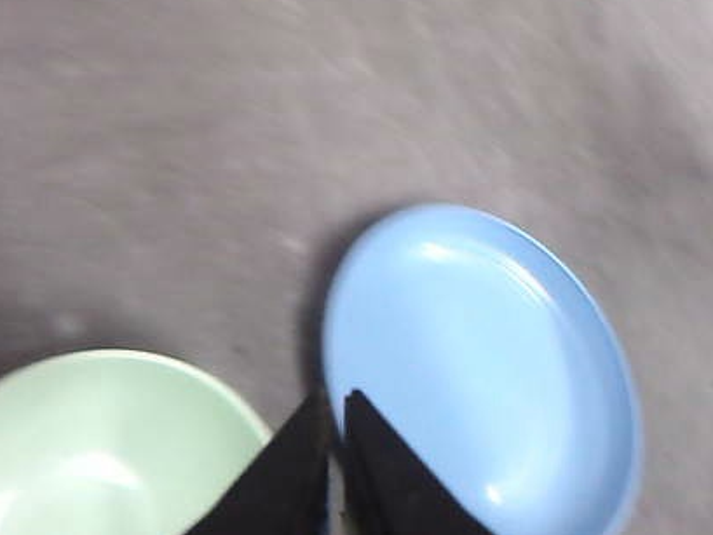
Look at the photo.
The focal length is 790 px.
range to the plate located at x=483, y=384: 17 in
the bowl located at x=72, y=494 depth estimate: 13 in
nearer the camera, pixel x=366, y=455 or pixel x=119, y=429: Pixel x=366, y=455
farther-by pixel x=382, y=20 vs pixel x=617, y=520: 5 in
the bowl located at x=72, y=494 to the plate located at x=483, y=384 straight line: 9 in
